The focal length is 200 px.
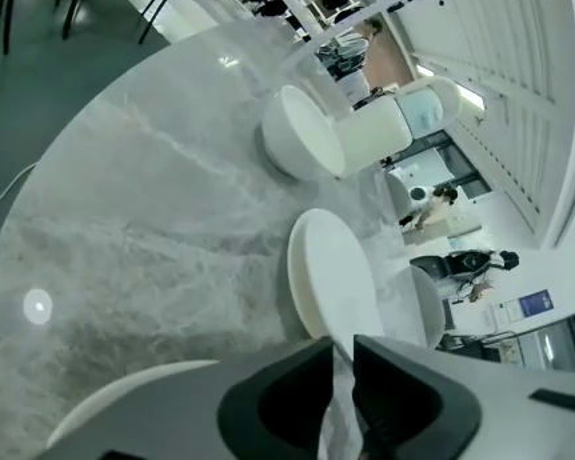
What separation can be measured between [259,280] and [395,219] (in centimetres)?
59.2

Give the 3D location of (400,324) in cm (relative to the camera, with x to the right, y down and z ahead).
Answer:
(19.5, 17.2, 29.8)

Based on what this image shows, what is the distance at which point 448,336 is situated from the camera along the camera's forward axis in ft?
5.94

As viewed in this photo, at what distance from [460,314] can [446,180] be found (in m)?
2.73

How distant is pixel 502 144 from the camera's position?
2.01 meters

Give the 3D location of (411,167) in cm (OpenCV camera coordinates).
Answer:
(274.6, -148.8, 390.2)

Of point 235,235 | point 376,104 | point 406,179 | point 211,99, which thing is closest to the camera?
point 235,235

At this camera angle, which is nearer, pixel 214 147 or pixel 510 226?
pixel 214 147

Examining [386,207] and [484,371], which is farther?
[386,207]

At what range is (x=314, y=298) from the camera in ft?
0.46

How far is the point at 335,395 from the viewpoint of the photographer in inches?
5.31

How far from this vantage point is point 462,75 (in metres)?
2.10

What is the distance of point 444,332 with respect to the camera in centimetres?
187.8

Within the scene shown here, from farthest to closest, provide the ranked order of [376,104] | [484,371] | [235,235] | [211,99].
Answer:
1. [376,104]
2. [211,99]
3. [235,235]
4. [484,371]

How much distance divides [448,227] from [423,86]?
2975 millimetres

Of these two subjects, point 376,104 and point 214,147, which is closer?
point 214,147

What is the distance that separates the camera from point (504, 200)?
205.9cm

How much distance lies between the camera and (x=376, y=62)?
347.1 centimetres

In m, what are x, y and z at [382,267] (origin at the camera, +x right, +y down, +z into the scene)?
(0.165, 0.067, 0.325)

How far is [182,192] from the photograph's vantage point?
0.12 m

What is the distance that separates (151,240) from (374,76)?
5.48 metres

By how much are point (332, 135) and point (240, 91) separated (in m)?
0.11

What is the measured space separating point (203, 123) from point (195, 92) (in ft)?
0.11
